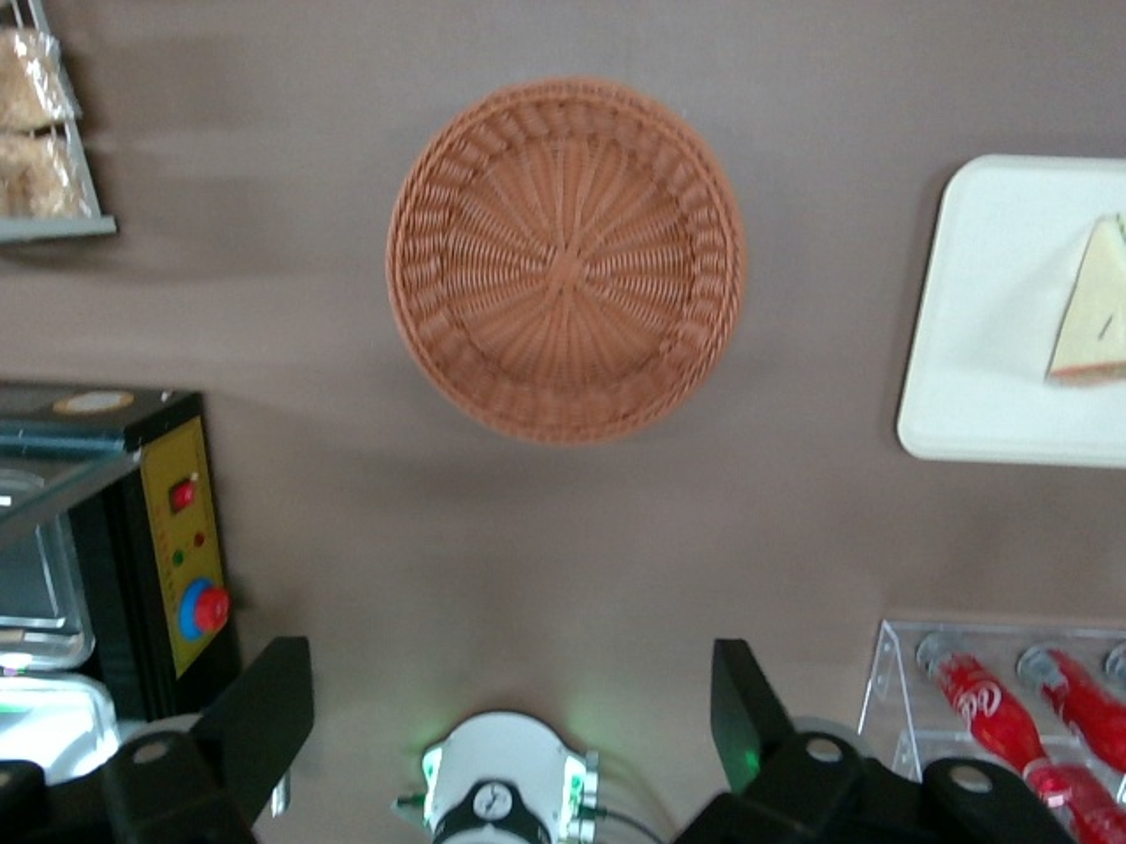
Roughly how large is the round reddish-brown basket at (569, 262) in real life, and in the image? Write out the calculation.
True size ~ 28.9 cm
Edge pixels: (566, 80), (566, 442)
Apparent size = 442 - 80 = 362 px
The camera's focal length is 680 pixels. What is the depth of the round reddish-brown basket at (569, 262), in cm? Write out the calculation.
Depth = focal length * true size / apparent size = 680 * 28.9 / 362 = 54.3 cm
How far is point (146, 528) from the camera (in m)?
0.585
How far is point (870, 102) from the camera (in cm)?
55.7
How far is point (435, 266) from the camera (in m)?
0.591
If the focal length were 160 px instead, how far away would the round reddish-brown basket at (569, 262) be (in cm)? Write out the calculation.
Depth = focal length * true size / apparent size = 160 * 28.9 / 362 = 12.8 cm
